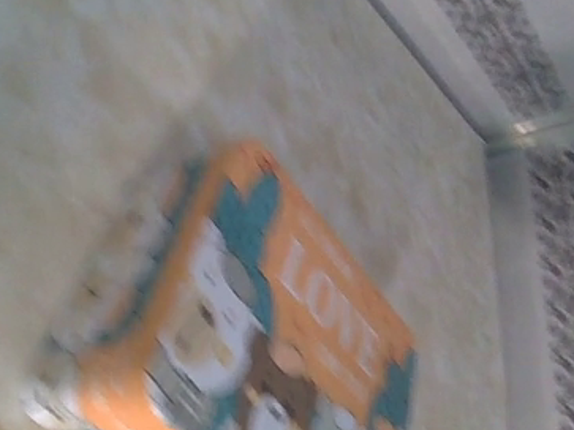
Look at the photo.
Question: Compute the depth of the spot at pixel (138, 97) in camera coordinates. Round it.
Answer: 32 cm

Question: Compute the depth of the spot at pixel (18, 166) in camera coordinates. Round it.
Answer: 25 cm

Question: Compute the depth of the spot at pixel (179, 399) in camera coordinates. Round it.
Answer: 20 cm

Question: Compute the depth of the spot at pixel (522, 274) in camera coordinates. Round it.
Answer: 81 cm

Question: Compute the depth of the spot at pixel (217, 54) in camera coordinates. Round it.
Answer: 38 cm

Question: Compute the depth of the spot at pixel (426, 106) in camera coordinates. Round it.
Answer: 68 cm

